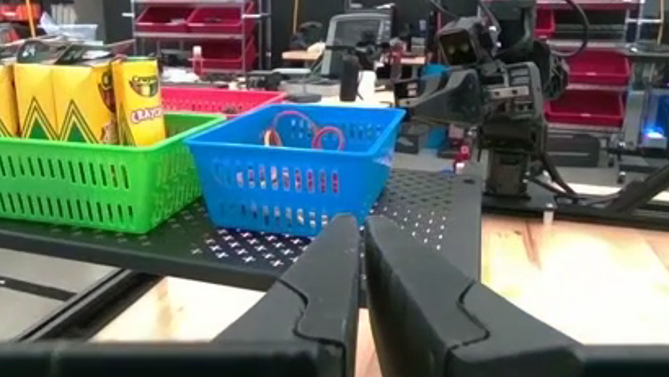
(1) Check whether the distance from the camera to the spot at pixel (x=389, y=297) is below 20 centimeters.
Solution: yes
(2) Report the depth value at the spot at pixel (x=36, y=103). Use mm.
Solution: 312 millimeters
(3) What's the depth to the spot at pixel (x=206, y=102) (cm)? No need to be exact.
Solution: 50 centimeters
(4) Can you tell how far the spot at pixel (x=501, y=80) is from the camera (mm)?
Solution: 575 millimeters
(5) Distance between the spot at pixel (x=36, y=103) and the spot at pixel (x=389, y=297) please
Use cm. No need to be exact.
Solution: 30 centimeters
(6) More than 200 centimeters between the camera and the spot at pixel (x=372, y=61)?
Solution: yes
